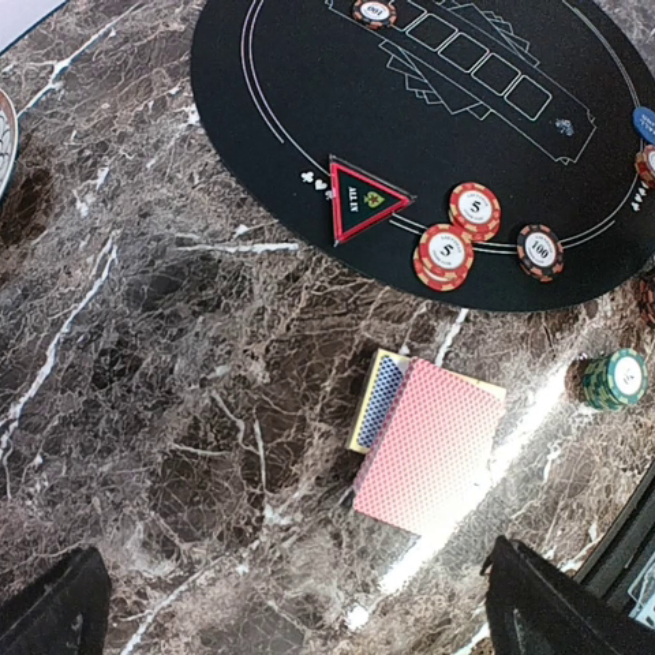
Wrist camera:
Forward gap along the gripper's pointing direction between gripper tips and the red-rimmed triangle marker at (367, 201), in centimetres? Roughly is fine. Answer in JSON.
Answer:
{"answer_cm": 27}
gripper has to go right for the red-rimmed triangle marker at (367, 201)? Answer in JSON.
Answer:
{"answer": true}
